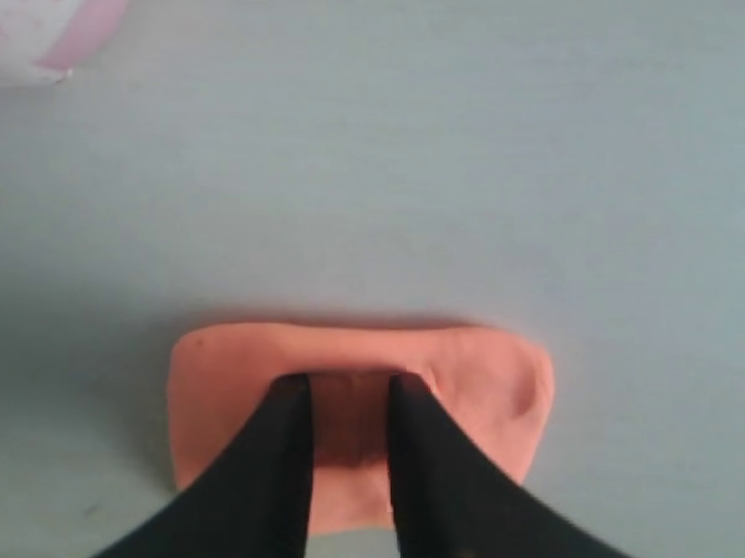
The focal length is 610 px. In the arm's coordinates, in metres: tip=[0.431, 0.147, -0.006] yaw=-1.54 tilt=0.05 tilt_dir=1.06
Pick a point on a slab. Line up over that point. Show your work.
Slab: at (478, 375)
Where the gripper would land: (353, 418)
Error right in the picture ~ 0.024 m
Error up in the picture ~ 0.008 m
Picture right, in the arm's axes = (cos(yaw), sin(yaw)) = (cos(-1.54), sin(-1.54)) = (0.031, -1.000)
Picture up, in the arm's axes = (-sin(yaw), cos(yaw)) = (1.000, 0.031)
Move = error right * picture right + error up * picture up = 0.024 * (0.031, -1.000) + 0.008 * (1.000, 0.031) = (0.009, -0.024) m
Goal = tip + move = (0.431, 0.147) + (0.009, -0.024) = (0.440, 0.123) m
Distance to move = sqrt(0.009**2 + (-0.024)**2) = 0.026 m
Lined up before moving (within 0.02 m)? 0.026 >= 0.02, so no
